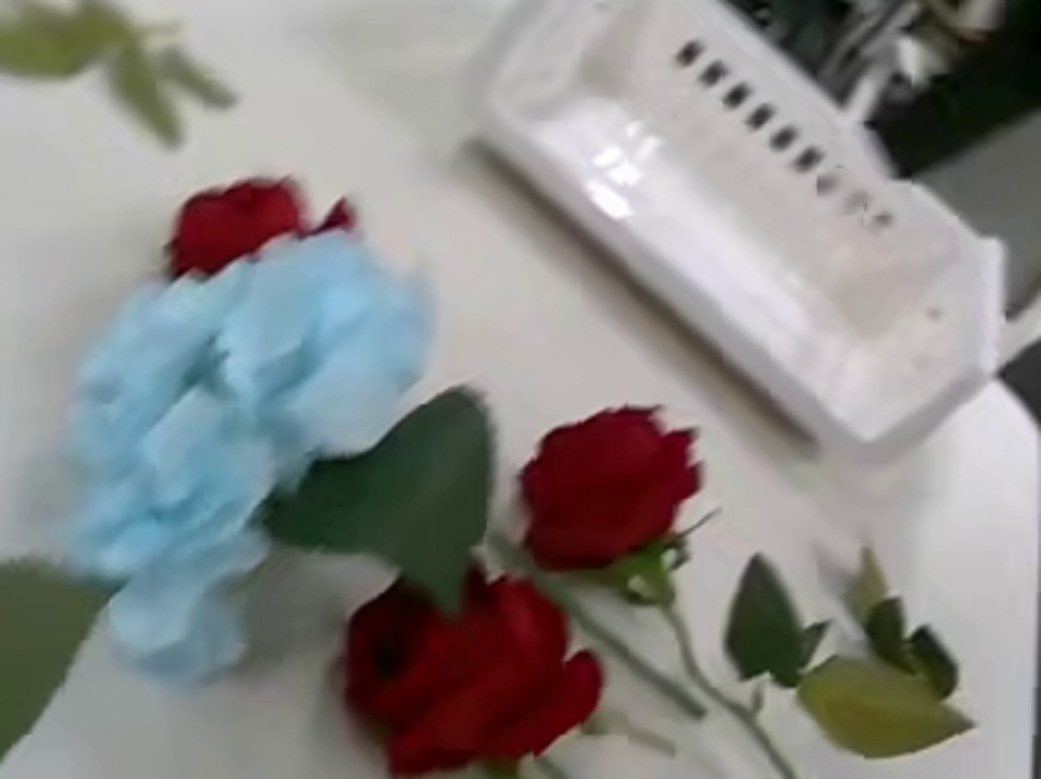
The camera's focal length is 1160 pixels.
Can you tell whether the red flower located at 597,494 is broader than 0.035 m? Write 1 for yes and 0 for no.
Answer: 1
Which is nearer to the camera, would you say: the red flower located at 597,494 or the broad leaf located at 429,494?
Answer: The broad leaf
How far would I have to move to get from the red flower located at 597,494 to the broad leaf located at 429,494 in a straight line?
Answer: ~0.162 m
